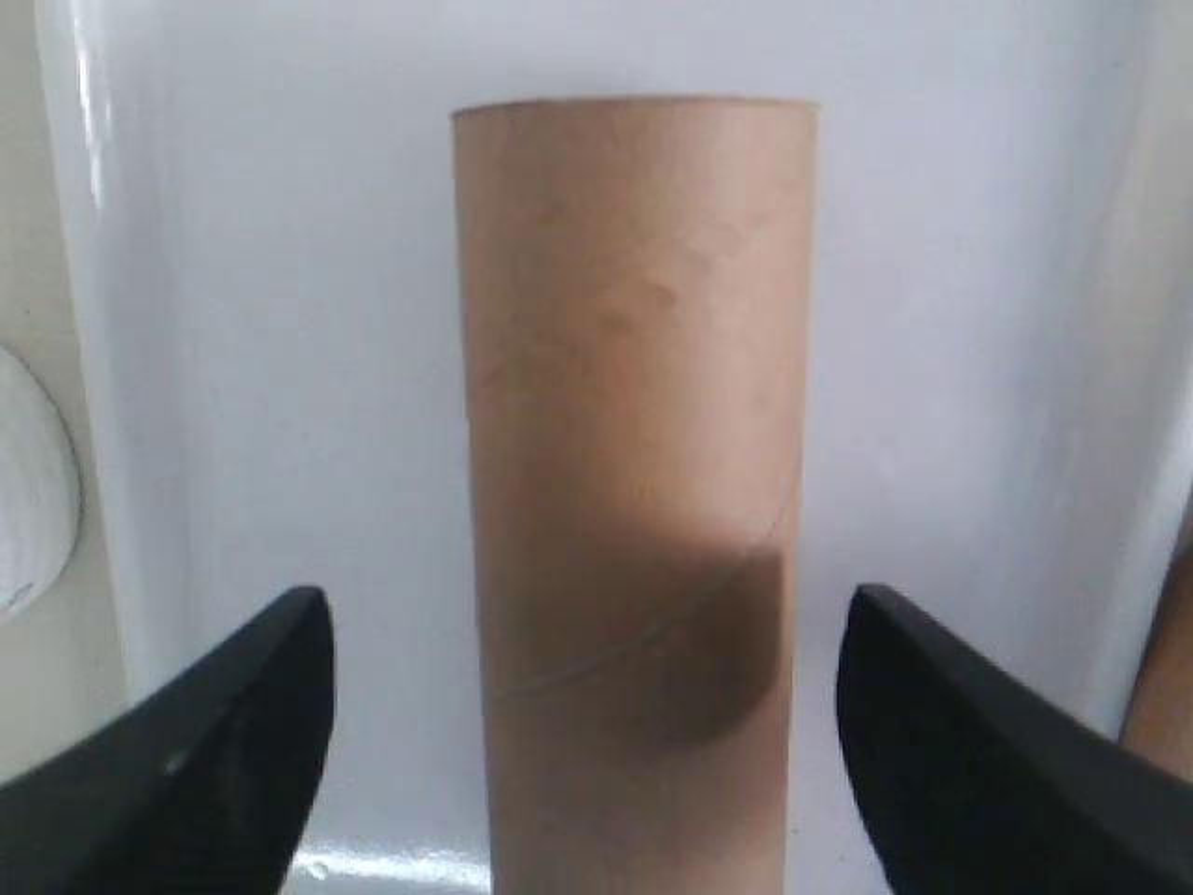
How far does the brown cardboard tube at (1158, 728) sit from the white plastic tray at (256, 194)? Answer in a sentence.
Between the white plastic tray at (256, 194) and the brown cardboard tube at (1158, 728), the distance is 17.8 centimetres.
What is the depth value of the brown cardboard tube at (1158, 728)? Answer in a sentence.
The camera is separated from the brown cardboard tube at (1158, 728) by 15.0 centimetres.
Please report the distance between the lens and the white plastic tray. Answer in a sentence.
The camera sees the white plastic tray at a depth of 16.7 centimetres.
